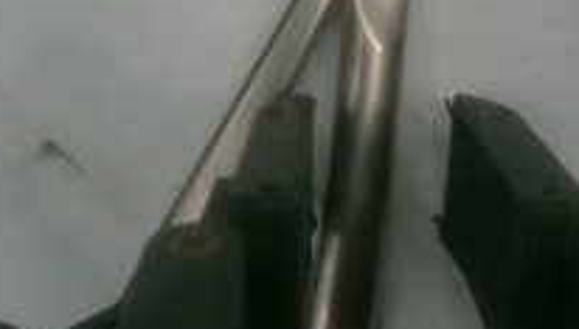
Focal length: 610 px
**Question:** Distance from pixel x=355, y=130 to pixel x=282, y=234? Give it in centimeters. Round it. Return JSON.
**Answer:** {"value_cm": 4}

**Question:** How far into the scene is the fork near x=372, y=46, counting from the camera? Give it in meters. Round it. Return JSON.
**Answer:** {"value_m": 0.11}

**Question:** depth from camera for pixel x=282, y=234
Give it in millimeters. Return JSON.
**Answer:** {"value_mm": 70}

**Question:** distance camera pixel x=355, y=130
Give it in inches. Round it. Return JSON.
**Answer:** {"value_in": 4}

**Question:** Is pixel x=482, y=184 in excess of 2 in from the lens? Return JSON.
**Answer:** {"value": true}

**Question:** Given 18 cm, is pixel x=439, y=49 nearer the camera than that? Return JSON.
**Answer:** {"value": true}

